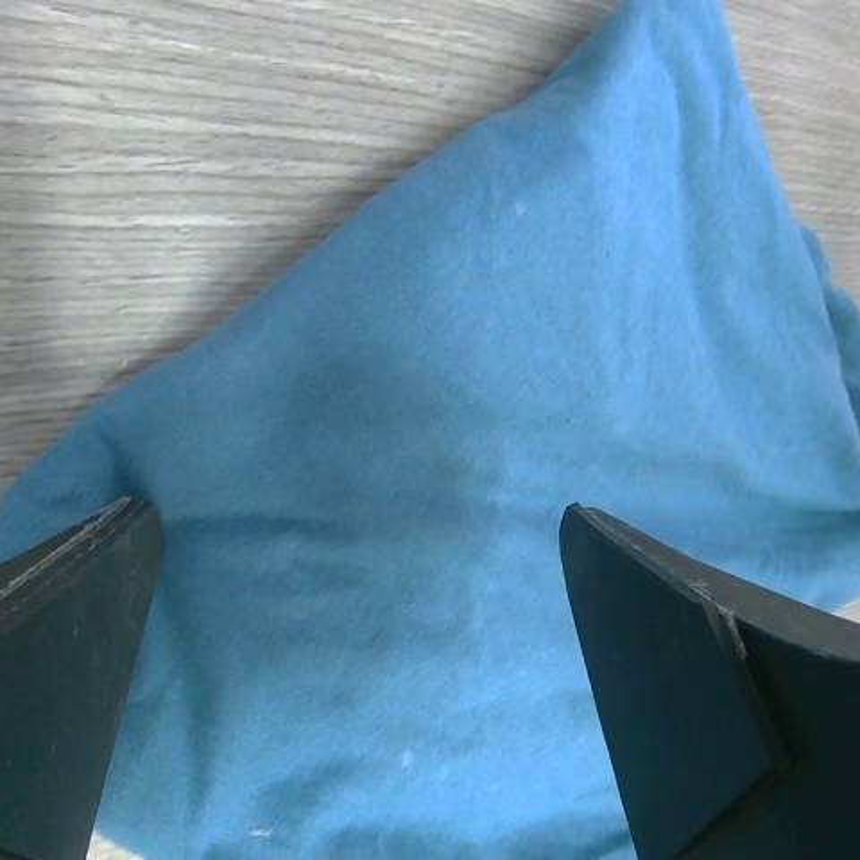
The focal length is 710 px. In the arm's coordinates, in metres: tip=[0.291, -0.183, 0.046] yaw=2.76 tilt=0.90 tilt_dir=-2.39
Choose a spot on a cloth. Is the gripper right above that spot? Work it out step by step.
Cloth: at (584, 309)
Going straight down, the gripper lands at: (329, 508)
Offset right in the picture ≈ 0.070 m
Offset up in the picture ≈ 0.048 m
Picture right, in the arm's axes = (cos(yaw), sin(yaw)) = (cos(2.76), sin(2.76)) = (-0.928, 0.372)
Picture up, in the arm's axes = (-sin(yaw), cos(yaw)) = (-0.372, -0.928)
Move = offset right × picture right + offset up × picture up = 0.070 × (-0.928, 0.372) + 0.048 × (-0.372, -0.928) = (-0.083, -0.019) m
Target = tip + move = (0.291, -0.183) + (-0.083, -0.019) = (0.208, -0.202) m
Length of the move = √((-0.083)² + (-0.019)²) = 0.085 m
Lined up (within 0.02 m)? 0.085 ≥ 0.02, so no
